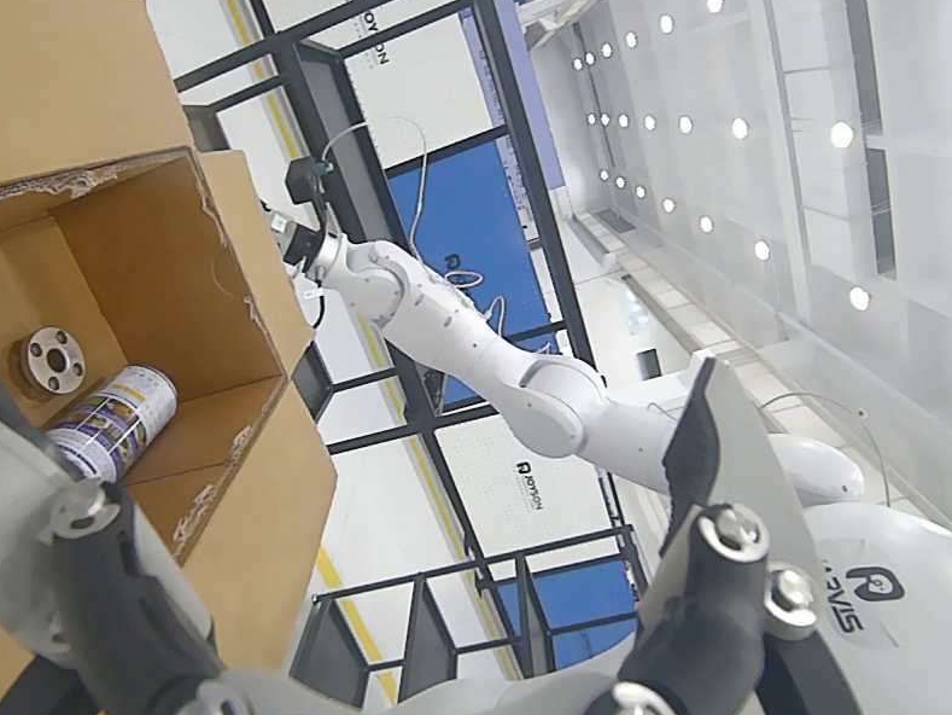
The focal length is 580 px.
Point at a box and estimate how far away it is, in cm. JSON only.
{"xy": [12, 116], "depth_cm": 29.9}
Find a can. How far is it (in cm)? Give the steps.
Location: (120, 417)
Edges: (90, 391), (146, 447)
Size in the image = √((146 − 90)² + (447 − 391)²) = 79 px
Real size ≈ 6.5 cm
Distance from the camera = focal length × real size / size in the image = 580 × 6.5 / 79 = 47.7 cm
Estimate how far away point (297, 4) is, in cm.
285.5
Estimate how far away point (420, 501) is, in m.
3.53
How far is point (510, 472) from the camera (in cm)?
350.0
